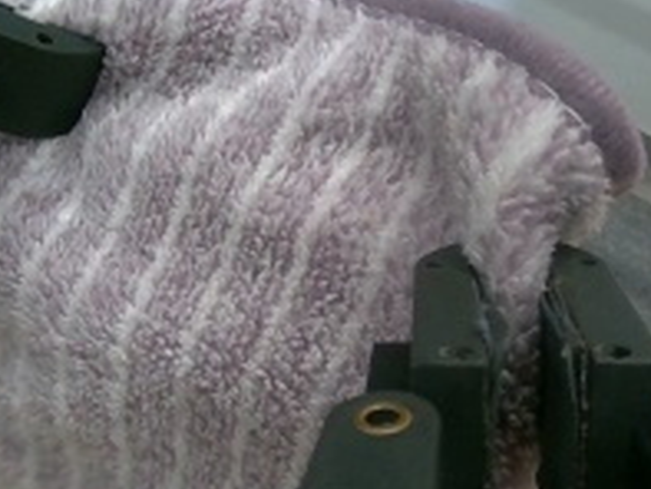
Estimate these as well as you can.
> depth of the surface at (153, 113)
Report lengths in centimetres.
14.6cm
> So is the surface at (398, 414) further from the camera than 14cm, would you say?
no
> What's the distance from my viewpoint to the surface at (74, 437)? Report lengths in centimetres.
15.8cm
